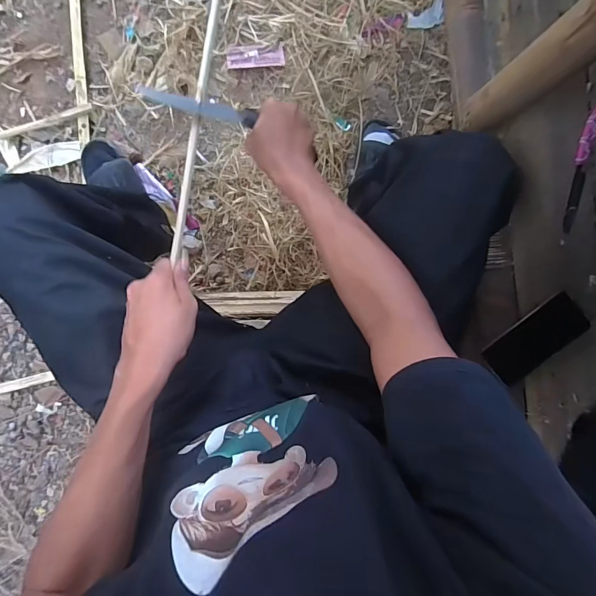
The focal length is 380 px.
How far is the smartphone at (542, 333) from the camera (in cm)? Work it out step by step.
Opposite edges: (493, 371), (579, 306)
Real size across the view ≈ 17.6 cm
Size in the image = √((579 − 493)² + (371 − 306)²) = 108 px
Distance from the camera = focal length × real size ÷ size in the image = 380 × 17.6 ÷ 108 = 61.9 cm
